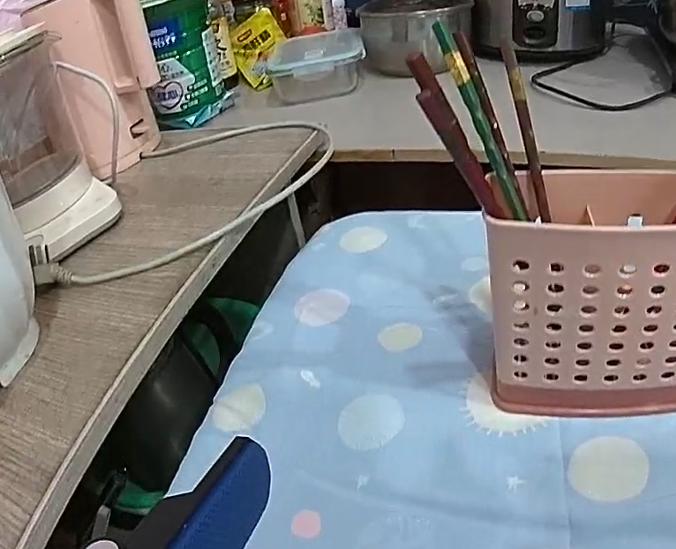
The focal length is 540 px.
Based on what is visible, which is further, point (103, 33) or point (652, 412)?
point (103, 33)

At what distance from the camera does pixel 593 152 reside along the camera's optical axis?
0.526 meters

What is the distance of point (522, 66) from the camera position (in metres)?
0.776

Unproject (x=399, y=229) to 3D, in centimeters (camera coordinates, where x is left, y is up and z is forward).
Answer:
(-6.1, 4.4, 53.8)

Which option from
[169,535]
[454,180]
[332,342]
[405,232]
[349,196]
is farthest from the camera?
[349,196]

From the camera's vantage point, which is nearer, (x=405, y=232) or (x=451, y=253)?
(x=451, y=253)

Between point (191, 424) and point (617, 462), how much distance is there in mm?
469

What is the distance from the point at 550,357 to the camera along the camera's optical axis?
307 millimetres

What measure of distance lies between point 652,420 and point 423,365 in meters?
0.167

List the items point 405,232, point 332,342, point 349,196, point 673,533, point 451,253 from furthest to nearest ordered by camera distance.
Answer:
point 349,196, point 405,232, point 451,253, point 332,342, point 673,533

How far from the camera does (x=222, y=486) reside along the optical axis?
0.322 feet

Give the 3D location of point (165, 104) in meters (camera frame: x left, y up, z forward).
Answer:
(0.270, 0.248, 0.764)

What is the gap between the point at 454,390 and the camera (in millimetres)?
363

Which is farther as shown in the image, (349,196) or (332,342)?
(349,196)

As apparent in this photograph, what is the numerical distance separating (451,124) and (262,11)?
0.792 meters

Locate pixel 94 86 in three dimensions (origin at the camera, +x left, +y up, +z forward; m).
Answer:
(0.296, 0.212, 0.565)

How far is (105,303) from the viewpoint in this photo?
1.394 ft

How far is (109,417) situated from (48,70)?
15.66 inches

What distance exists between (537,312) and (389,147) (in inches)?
14.47

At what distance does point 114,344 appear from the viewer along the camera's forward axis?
1.250 feet

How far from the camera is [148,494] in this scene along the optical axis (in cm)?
54.3

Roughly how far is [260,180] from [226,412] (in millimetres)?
241

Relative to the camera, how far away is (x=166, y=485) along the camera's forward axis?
0.562 meters
